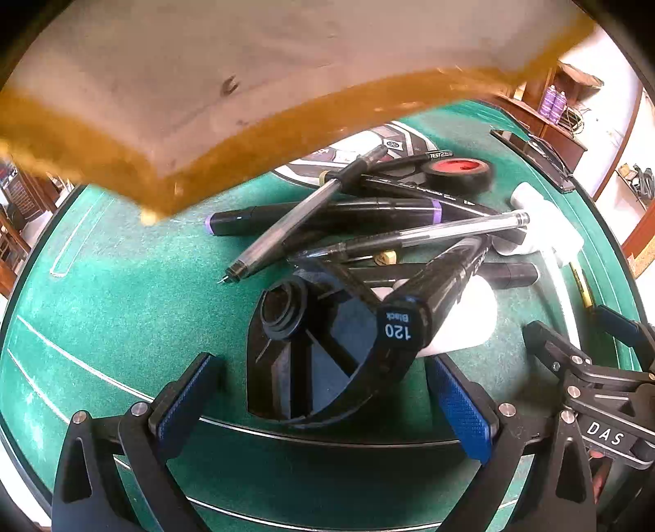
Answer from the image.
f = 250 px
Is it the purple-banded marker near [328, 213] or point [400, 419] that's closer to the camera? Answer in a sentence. For the purple-banded marker near [328, 213] versus point [400, 419], closer to the camera is point [400, 419].
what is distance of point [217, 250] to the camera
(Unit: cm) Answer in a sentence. Point [217, 250] lies at roughly 15.5 centimetres from the camera.
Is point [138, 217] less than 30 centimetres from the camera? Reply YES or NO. YES.
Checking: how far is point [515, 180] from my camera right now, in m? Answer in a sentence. The depth of point [515, 180] is 0.219 metres.
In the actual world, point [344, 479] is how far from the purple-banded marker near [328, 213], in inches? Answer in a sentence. A straight line from point [344, 479] to the purple-banded marker near [328, 213] would be 5.4 inches long.
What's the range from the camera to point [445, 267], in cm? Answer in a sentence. Point [445, 267] sits 7.5 centimetres from the camera.
